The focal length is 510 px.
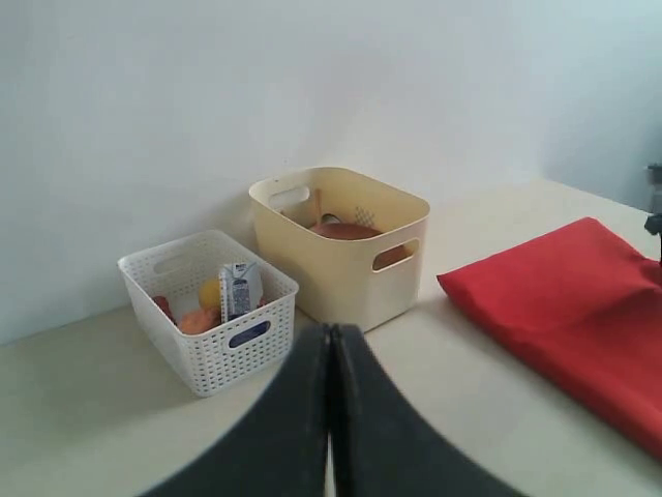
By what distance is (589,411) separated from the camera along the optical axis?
52.4 cm

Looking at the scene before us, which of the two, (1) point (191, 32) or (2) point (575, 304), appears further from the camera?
(2) point (575, 304)

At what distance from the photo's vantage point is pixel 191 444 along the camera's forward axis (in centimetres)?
49.9

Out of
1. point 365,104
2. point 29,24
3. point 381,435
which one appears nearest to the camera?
point 381,435

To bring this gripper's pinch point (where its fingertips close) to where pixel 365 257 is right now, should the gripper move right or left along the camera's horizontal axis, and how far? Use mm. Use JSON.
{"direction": "right", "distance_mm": 40}

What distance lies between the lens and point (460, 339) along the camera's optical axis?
2.074ft

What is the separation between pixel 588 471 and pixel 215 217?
53.6 centimetres

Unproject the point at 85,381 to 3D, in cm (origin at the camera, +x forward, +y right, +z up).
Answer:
(58.1, -27.5, -17.6)

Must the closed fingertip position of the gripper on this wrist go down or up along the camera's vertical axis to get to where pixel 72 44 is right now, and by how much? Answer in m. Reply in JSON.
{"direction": "up", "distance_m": 0.229}

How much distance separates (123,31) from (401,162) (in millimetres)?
490

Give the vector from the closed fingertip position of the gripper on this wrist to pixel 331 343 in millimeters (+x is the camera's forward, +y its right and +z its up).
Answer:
(-16, -1, 8)

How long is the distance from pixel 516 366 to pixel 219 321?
346mm

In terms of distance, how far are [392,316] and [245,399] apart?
221mm

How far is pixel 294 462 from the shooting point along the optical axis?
0.214 feet

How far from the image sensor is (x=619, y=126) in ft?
4.028

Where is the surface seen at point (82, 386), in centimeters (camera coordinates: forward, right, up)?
(57.4, -27.6, -18.0)

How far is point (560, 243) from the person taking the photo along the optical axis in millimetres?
828

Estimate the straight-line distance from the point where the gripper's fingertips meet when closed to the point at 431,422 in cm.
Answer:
44.1

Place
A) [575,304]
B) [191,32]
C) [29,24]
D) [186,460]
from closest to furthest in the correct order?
[186,460], [29,24], [191,32], [575,304]

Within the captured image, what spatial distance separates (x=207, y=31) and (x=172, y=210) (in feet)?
0.777

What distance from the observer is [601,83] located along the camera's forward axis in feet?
3.668

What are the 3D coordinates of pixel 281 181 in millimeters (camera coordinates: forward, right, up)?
(768, -71, 66)

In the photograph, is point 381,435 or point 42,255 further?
point 42,255

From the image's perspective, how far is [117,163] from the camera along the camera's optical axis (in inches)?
24.89

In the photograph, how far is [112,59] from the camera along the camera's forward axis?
584 millimetres

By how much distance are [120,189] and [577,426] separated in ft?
1.906

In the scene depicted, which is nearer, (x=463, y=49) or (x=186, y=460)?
(x=186, y=460)
